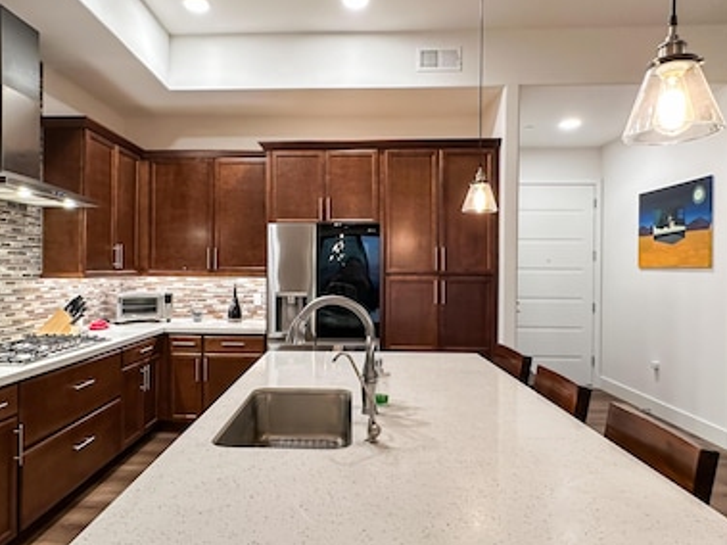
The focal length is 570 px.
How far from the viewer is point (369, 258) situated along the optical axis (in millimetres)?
4537

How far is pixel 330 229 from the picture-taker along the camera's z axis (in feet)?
14.9

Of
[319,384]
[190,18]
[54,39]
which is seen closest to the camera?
[319,384]

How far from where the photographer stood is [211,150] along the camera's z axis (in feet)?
15.9

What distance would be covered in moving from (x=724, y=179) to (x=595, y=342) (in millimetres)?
2586

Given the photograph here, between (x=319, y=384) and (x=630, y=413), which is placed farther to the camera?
(x=319, y=384)

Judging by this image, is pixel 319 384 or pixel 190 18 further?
pixel 190 18

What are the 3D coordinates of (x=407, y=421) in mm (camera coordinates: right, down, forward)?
(121, 426, 1588)

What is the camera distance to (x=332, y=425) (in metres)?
1.92

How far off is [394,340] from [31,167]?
2.75 m

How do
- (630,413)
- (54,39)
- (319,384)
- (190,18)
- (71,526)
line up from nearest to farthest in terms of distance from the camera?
(630,413) < (319,384) < (71,526) < (54,39) < (190,18)

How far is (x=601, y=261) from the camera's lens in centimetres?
663

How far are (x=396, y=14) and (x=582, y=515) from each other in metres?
3.89

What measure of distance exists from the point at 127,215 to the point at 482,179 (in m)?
2.79

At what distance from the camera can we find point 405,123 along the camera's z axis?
204 inches

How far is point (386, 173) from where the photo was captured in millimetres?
4570

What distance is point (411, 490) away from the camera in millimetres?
1047

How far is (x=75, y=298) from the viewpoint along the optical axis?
153 inches

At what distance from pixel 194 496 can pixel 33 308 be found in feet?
10.5

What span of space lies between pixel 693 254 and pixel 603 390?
2200mm

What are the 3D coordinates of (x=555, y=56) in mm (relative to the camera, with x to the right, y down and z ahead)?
(1393, -1566, 4462)

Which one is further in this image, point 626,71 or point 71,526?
point 626,71

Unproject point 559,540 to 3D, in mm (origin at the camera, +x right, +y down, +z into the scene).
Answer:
(297, 411, 854)
